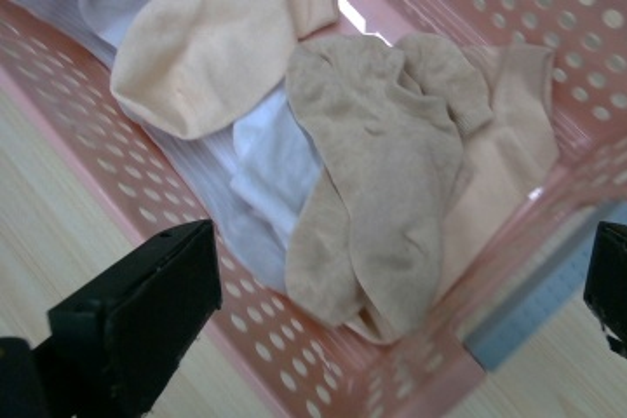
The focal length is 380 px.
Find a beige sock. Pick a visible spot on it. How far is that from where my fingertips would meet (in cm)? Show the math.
Where the fingertips would meet: at (398, 230), depth ≈ 11.2 cm
Beige sock: at (385, 101), depth ≈ 22.0 cm
Ahead = object depth - fingertip depth = 22.0 - 11.2 = 10.8 cm
Right of the fingertips ≈ 0.1 cm
Down from the fingertips ≈ -6.8 cm
Straight-line distance = √(ahead² + right² + down²) = √(10.8² + 0.1² + (-6.8)²) = 12.8 cm
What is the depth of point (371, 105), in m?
0.220
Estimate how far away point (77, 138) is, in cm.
16.3
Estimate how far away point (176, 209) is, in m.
0.188
